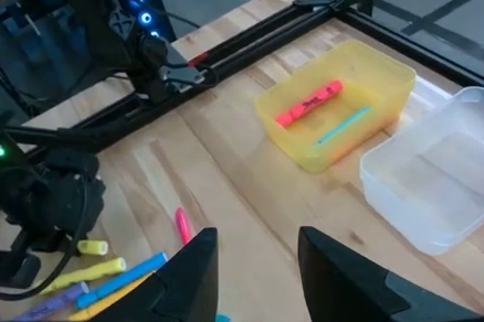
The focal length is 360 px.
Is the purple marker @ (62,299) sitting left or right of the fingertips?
left
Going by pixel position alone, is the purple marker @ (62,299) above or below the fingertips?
below
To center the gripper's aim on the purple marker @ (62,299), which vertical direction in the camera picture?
down
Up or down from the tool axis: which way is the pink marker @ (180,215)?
down
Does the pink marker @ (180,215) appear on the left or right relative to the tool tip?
left
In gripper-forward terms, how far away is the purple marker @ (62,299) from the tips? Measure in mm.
271 mm
